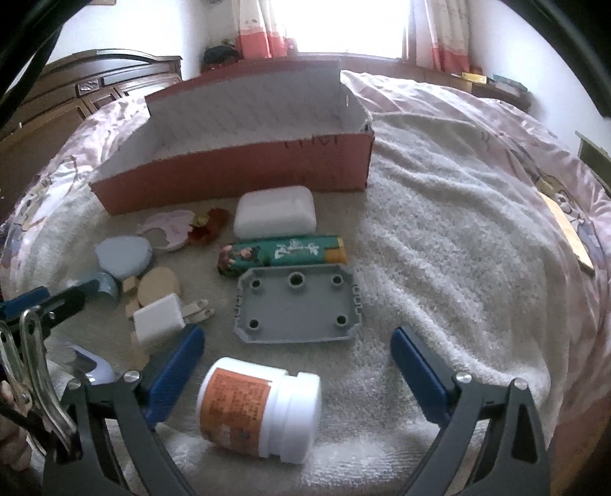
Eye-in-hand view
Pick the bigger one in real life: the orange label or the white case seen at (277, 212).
The white case

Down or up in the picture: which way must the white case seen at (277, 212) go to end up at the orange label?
Down

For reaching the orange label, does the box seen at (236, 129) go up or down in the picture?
Down

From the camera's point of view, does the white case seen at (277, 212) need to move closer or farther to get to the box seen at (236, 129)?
Farther

